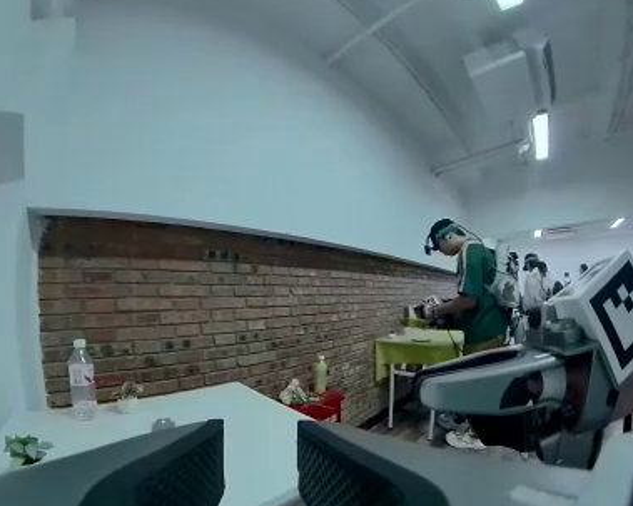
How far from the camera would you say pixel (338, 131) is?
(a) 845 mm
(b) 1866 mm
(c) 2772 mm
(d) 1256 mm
b
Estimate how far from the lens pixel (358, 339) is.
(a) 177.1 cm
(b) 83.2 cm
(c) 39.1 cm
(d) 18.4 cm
a
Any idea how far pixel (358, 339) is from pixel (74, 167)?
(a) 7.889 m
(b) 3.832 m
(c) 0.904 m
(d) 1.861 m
d
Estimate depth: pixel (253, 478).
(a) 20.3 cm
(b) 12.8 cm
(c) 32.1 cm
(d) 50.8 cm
c
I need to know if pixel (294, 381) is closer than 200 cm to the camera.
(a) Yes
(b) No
a
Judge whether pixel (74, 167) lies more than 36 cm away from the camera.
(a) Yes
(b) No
a
